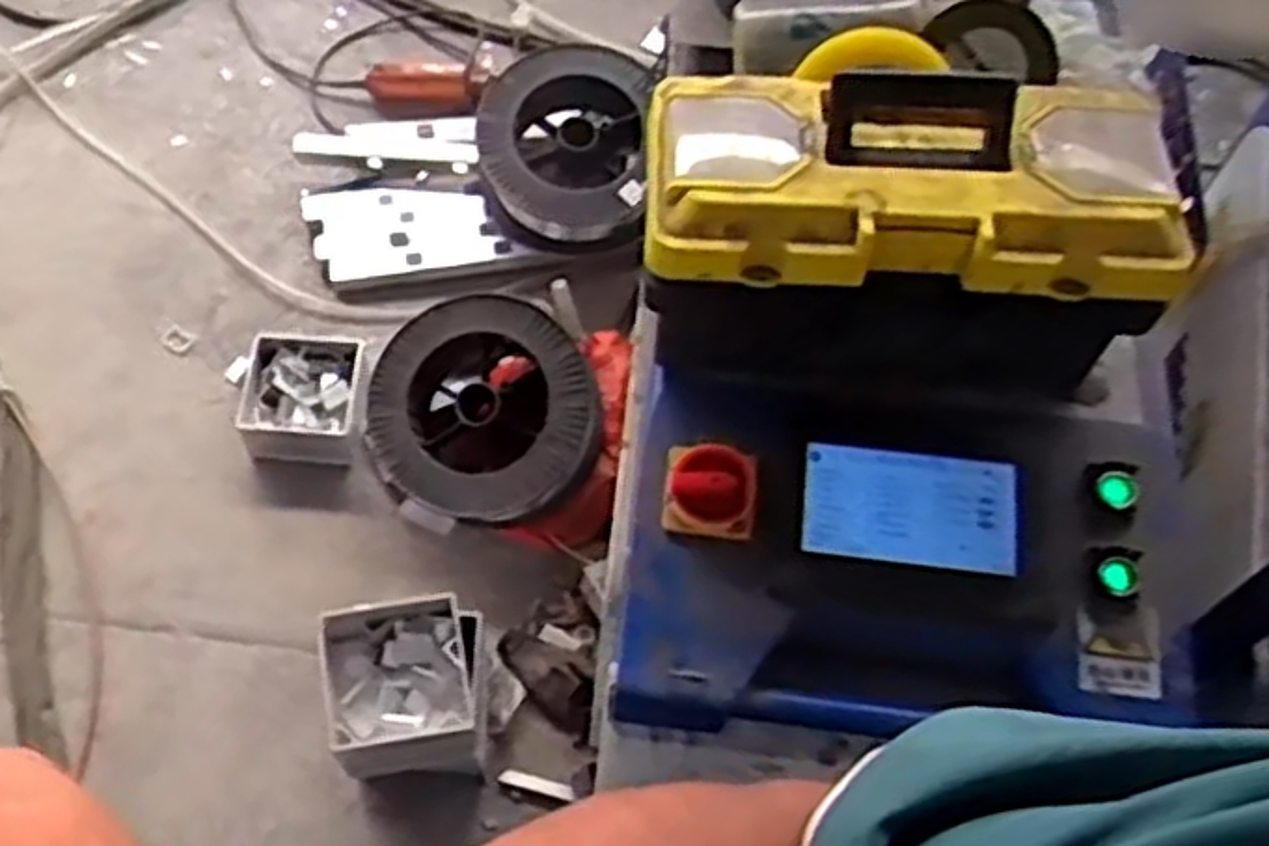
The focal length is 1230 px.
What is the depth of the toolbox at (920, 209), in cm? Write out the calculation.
Endpoints: (647, 227), (1201, 252)
Actual span: about 40.3 cm
Span in pixels = sqrt((1201 - 647)^2 + (252 - 227)^2) = 555 px
Distance = focal length * actual span / span in pixels = 1230 * 40.3 / 555 = 89.3 cm
